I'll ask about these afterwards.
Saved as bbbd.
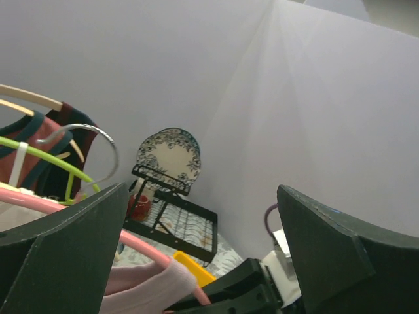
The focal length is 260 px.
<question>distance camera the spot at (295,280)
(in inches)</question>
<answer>10.7 inches</answer>
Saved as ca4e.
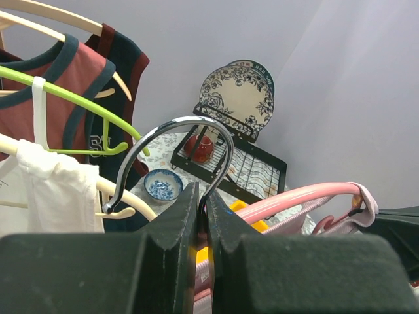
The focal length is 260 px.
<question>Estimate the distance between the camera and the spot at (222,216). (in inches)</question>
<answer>3.7 inches</answer>
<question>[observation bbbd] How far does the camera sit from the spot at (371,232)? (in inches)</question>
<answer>3.1 inches</answer>
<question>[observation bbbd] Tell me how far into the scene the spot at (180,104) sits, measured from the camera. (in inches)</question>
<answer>41.4 inches</answer>
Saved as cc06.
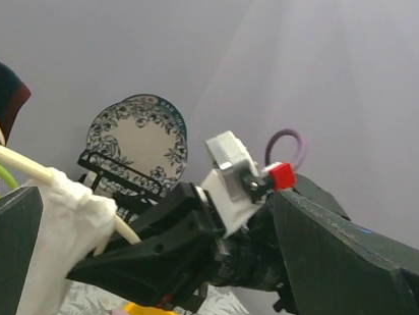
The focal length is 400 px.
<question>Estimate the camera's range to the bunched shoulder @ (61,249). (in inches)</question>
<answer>11.2 inches</answer>
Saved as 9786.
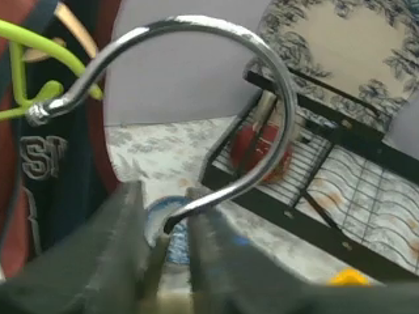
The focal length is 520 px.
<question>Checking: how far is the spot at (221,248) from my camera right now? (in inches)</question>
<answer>3.8 inches</answer>
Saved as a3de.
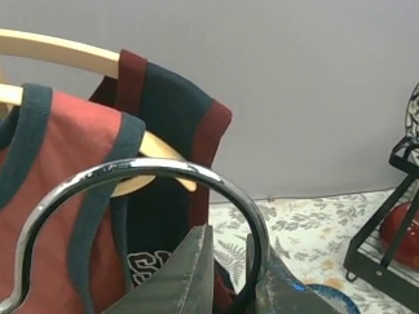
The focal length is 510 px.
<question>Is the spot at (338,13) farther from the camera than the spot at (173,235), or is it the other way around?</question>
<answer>the spot at (338,13)</answer>
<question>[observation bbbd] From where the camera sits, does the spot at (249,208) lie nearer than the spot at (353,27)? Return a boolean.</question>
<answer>false</answer>
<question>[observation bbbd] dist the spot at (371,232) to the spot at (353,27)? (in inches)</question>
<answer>37.0 inches</answer>
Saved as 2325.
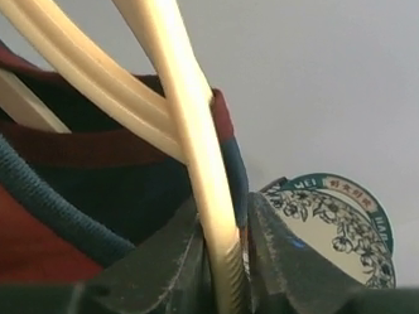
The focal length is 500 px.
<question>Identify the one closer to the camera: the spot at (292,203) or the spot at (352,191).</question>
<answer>the spot at (292,203)</answer>
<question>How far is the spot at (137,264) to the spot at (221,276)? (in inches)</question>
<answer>1.2 inches</answer>
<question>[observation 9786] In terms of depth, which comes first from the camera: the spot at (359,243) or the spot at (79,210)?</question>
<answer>the spot at (79,210)</answer>
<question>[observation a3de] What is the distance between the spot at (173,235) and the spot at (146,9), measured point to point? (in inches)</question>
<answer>13.7 inches</answer>
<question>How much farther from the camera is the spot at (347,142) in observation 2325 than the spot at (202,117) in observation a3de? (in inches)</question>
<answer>16.7 inches</answer>
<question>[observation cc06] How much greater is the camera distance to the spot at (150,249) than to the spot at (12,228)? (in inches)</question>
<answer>7.8 inches</answer>
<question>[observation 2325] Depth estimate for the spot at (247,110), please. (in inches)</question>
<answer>28.1 inches</answer>
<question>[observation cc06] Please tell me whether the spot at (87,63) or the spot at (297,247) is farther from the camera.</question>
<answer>the spot at (87,63)</answer>
